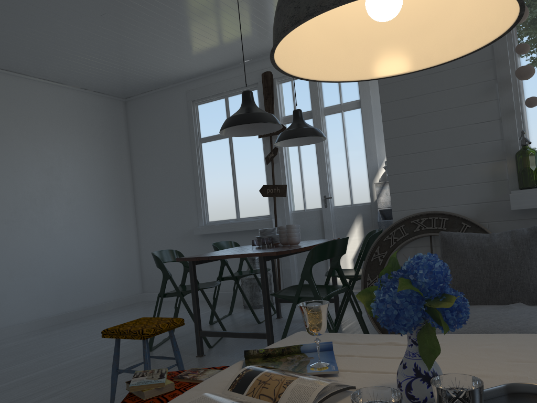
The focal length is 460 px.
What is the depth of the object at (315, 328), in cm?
142.5
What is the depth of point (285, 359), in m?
1.454
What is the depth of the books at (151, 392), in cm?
185.4
